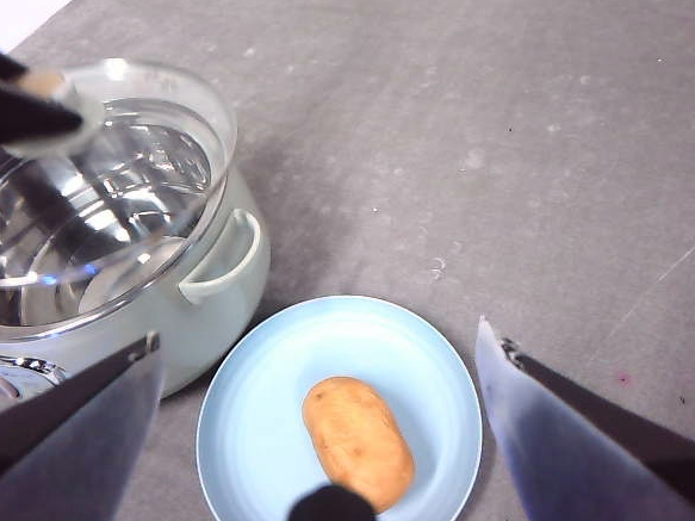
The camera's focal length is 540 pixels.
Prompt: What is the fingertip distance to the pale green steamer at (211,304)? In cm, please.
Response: approx 25.5 cm

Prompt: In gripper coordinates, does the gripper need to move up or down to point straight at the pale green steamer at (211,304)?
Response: Shift down.

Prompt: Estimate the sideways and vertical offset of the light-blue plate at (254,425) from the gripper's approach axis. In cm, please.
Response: Move the gripper 5.1 cm left and 19.9 cm down.

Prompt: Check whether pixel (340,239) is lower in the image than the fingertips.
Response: No.

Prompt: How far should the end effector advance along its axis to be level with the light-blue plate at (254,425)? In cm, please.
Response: 21.0 cm ahead.

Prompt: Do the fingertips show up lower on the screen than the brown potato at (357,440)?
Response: No.

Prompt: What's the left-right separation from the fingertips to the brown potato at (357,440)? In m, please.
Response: 0.021 m right.

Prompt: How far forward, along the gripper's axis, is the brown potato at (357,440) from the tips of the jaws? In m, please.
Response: Roughly 0.147 m.

